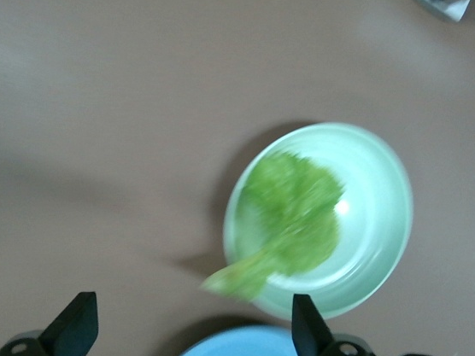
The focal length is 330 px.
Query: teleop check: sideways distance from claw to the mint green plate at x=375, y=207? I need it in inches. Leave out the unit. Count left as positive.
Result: -7.1
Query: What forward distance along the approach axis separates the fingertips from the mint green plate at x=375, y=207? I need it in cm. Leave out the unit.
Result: 19.2
